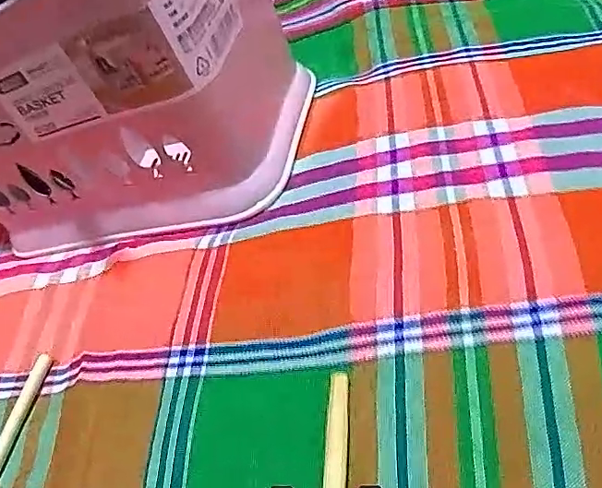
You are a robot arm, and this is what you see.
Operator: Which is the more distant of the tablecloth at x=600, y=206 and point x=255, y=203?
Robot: Point x=255, y=203
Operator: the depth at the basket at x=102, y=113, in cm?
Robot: 18.2 centimetres
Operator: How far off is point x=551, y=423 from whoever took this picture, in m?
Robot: 0.117 metres
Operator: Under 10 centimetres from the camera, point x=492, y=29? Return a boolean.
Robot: False
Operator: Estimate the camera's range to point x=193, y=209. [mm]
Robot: 211 millimetres
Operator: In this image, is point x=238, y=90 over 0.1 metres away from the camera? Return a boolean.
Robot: True
